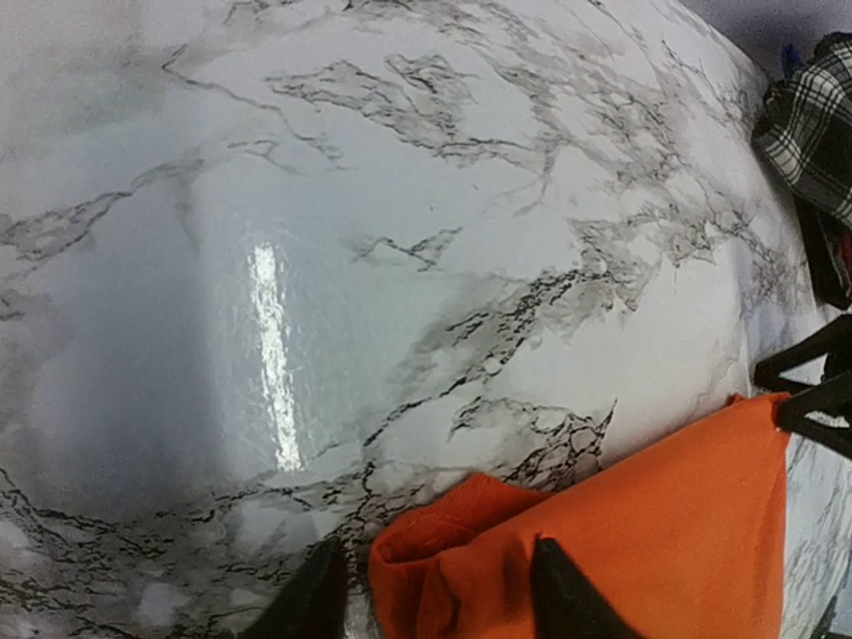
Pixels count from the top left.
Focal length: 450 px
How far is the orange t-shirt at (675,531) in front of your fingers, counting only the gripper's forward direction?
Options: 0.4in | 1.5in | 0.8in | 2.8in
1.5in
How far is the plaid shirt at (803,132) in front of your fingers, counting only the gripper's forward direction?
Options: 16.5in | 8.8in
8.8in
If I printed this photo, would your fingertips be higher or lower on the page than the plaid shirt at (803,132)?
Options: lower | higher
lower
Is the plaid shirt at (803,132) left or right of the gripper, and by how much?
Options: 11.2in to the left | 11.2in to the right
11.2in to the right
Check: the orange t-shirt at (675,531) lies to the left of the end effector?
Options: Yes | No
No
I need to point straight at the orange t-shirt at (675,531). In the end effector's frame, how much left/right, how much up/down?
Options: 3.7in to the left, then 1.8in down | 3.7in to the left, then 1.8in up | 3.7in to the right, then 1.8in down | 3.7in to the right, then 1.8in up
3.7in to the right, then 1.8in down
